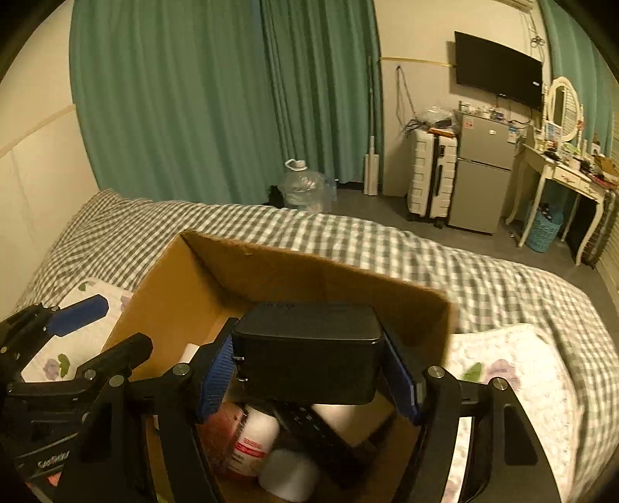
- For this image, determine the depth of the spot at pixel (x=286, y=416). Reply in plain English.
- That's 6.4 inches.
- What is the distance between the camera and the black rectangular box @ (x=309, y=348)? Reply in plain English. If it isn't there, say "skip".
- Roughly 3.5 inches.
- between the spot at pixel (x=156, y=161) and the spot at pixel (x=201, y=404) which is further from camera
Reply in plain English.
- The spot at pixel (x=156, y=161) is further away.
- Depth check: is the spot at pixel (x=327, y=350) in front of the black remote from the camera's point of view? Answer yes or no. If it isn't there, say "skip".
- yes
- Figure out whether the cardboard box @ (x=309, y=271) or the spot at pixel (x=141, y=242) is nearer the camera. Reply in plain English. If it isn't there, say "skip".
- The cardboard box @ (x=309, y=271) is closest.
